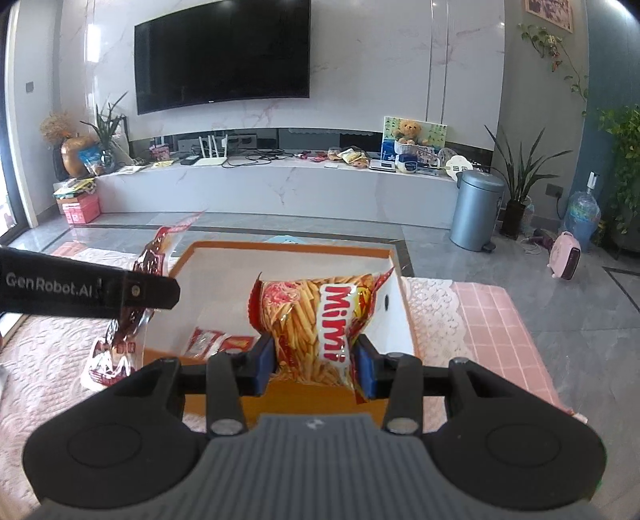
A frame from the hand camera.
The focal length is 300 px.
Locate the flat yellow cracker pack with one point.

I'd need a view that shows the flat yellow cracker pack, and this one doesn't.

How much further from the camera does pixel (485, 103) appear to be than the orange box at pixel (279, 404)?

Around 3.8 feet.

